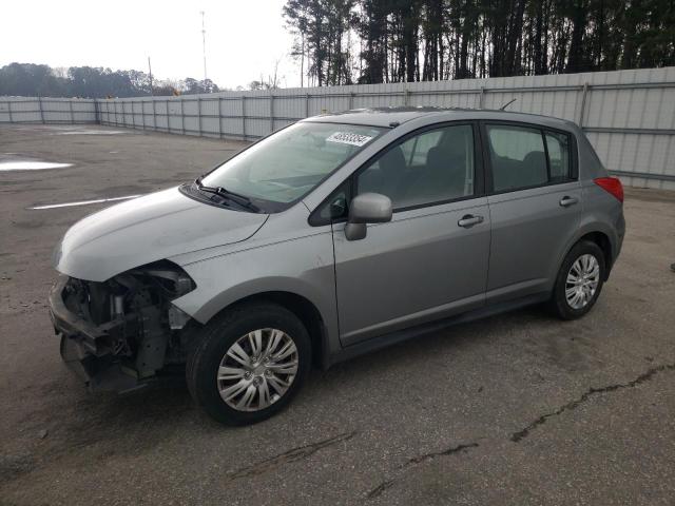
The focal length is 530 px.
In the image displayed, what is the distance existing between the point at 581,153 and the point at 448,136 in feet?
4.69

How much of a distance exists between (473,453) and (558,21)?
2472 cm

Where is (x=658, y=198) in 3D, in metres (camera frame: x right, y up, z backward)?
(6.54, 1.11, -10.71)

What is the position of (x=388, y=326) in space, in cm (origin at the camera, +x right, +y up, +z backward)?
(32, -46, -329)

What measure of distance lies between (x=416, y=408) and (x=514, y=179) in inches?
71.6

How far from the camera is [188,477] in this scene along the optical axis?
2.51m

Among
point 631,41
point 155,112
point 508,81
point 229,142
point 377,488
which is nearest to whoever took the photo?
point 377,488

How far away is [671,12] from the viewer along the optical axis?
54.2 feet

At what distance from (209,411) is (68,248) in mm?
1226

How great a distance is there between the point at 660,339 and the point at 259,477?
10.7 ft

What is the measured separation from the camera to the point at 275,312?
281cm

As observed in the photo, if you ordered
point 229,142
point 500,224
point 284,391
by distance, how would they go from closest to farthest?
point 284,391 < point 500,224 < point 229,142

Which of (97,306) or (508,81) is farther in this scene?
(508,81)

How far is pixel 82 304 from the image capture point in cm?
292

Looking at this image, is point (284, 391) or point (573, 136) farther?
point (573, 136)

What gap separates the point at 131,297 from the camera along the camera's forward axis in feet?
8.89

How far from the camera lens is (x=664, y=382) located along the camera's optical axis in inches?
134

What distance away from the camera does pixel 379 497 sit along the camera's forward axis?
2383 mm

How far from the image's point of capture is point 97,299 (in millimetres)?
2746

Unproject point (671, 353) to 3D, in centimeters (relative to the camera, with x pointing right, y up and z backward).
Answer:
(242, -73, -382)

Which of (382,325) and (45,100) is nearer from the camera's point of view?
(382,325)

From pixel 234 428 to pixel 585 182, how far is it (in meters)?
3.27

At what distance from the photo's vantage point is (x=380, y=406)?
3.11 m
